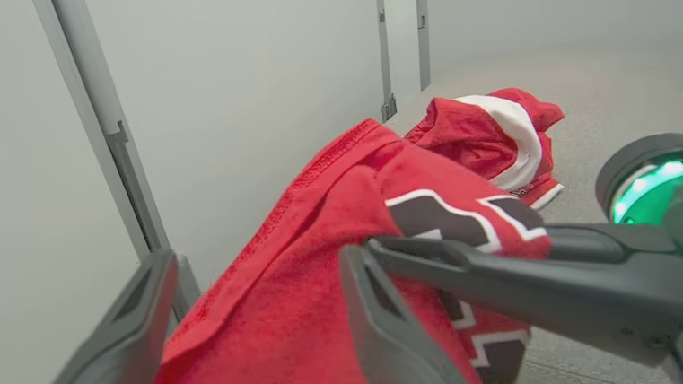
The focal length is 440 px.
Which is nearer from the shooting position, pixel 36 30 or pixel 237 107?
pixel 36 30

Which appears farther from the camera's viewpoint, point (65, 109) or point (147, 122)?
point (147, 122)

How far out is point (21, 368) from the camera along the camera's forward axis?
1.631 feet

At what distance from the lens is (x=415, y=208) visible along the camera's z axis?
0.476 feet

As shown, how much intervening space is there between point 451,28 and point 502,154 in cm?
110.3

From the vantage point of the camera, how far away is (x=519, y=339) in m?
0.139

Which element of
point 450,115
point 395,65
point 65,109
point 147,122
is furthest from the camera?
point 395,65

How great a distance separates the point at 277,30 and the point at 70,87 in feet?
1.769

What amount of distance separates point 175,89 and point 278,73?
12.79 inches

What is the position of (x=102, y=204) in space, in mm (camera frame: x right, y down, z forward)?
(-355, 16, 610)

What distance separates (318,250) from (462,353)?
55mm

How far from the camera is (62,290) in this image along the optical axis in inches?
21.69

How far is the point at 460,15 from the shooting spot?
1.427 m

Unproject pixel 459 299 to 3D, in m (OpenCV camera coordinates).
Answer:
(0.034, 0.031, 0.132)

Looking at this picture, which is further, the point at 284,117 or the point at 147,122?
the point at 284,117

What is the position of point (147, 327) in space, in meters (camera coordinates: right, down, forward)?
(-0.036, 0.026, 0.077)

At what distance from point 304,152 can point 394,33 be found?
64.0 centimetres

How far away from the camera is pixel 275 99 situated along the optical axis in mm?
1005

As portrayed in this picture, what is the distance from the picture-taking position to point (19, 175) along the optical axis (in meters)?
0.495

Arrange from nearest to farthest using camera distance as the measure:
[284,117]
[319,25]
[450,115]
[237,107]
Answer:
[450,115], [237,107], [284,117], [319,25]

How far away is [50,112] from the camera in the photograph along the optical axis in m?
0.532

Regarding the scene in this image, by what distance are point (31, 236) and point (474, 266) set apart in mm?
583

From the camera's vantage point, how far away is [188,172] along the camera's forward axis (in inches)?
30.40
